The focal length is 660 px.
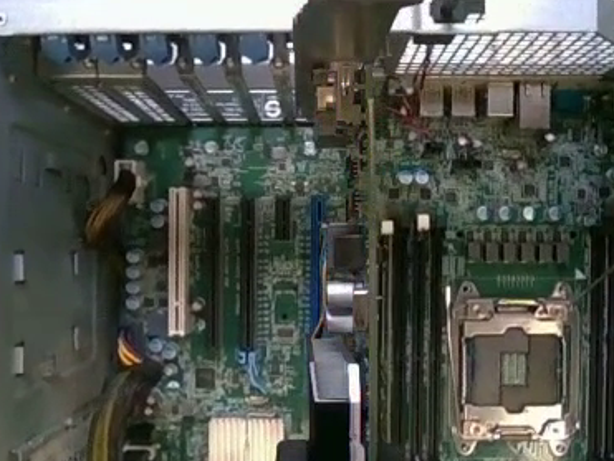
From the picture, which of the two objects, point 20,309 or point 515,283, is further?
point 515,283

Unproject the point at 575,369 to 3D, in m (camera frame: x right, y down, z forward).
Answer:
(0.157, 0.082, 0.382)

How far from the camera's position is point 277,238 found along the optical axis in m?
0.382

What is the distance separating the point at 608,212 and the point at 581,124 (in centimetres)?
5.4

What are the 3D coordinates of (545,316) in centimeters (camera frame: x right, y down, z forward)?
(13.9, 5.1, 38.3)

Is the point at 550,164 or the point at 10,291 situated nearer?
the point at 10,291

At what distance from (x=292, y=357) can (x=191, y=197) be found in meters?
0.111

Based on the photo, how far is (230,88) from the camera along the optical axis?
1.010ft

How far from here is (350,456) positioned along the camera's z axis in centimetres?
13.3

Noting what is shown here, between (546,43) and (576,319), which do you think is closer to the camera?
(546,43)

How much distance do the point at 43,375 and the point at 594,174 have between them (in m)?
0.319

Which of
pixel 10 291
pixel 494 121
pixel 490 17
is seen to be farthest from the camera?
pixel 494 121

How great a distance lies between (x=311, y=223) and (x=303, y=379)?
0.092 meters

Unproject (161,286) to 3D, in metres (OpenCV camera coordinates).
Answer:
(-0.086, 0.033, 0.384)

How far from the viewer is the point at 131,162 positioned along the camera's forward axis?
36.9 cm

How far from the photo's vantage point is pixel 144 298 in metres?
0.383

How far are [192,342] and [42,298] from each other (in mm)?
114

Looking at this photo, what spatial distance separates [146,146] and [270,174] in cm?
7.5

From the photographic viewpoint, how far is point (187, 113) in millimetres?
356

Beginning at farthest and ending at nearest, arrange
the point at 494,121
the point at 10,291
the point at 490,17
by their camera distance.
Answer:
the point at 494,121 → the point at 10,291 → the point at 490,17

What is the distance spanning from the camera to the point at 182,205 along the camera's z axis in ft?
1.224

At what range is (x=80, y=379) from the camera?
0.334m

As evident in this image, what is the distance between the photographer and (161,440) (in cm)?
38.4
